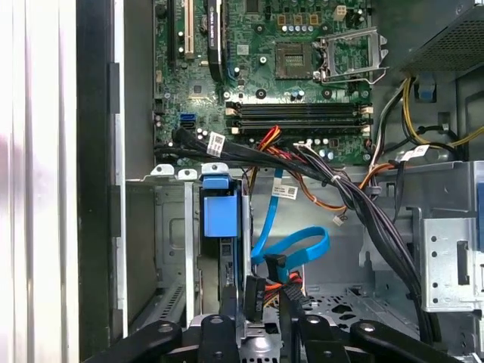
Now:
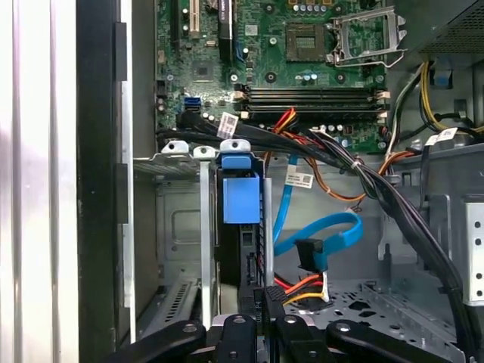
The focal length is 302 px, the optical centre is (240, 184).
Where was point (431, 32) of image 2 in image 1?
[408, 53]
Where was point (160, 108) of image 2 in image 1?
[158, 124]
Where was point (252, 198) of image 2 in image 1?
[230, 214]
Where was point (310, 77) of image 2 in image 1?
[298, 93]
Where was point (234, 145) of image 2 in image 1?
[214, 168]
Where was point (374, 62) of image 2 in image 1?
[359, 79]
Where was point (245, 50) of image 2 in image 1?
[236, 69]
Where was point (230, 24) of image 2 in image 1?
[218, 50]
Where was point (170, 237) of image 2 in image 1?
[168, 243]
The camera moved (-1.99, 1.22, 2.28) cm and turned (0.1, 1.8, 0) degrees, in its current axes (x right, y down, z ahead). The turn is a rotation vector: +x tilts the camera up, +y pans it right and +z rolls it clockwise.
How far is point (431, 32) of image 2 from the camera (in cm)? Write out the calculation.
Same point in image 1: (408, 53)
Lens distortion: small
Without the rotation = (408, 53) rotated by (-0.1, -1.8, 0) degrees = (396, 56)
Parallax in x = 396 − 431 = -35 px
Pixels from centre = 396 − 240 = 156 px
Depth = (focal length × move right − pixels from centre × move ahead) / parallax = (302 × (-1.99) − 156 × 2.28) / (-35) = (-600.98 − 355.68) / (-35) = -956.66 / (-35) = 27.3 cm
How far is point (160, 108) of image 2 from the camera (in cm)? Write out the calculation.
Same point in image 1: (158, 124)
Lens distortion: small
Without the rotation = (158, 124) rotated by (-0.1, -1.8, 0) degrees = (148, 124)
Parallax in y = 124 − 108 = 16 px
Pixels from centre = 124 − 184 = -60 px
Depth = (focal length × move down − pixels from centre × move ahead) / parallax = (302 × 1.22 − (-60) × 2.28) / 16 = (368.44 − (-136.8)) / 16 = 505.24 / 16 = 31.6 cm
